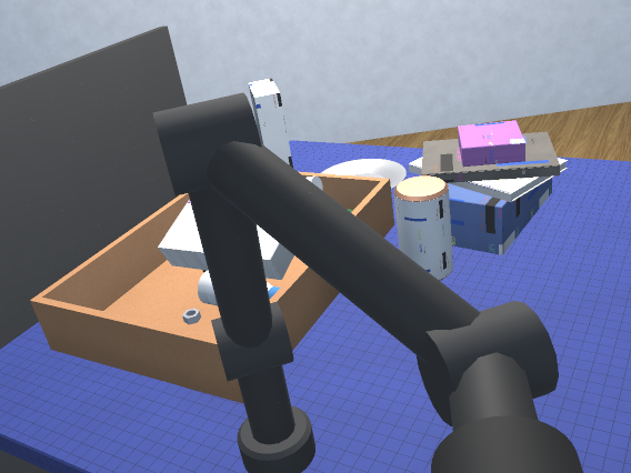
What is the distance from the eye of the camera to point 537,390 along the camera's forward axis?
341 millimetres

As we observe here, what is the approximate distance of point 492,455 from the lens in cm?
26.2

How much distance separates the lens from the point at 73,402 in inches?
28.89

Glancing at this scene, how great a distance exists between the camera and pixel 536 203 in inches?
37.10

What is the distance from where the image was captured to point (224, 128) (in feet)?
1.29

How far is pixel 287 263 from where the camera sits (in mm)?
806

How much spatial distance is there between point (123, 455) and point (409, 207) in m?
0.41

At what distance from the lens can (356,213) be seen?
868 millimetres

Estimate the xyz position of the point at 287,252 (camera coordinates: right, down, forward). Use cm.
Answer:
(-3.4, 1.9, 80.4)

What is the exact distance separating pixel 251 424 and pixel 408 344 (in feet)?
0.90

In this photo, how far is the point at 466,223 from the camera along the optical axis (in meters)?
0.88

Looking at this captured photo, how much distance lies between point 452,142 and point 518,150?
0.12 m

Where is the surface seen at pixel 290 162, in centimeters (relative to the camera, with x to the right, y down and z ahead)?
(-4.2, -12.4, 110.9)

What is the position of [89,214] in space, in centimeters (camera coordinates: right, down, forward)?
(-43.7, -4.2, 128.5)

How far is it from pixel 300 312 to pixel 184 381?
0.489 ft

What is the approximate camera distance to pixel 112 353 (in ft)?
2.51

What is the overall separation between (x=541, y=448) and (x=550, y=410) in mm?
387

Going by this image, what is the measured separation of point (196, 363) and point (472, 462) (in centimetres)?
47.3
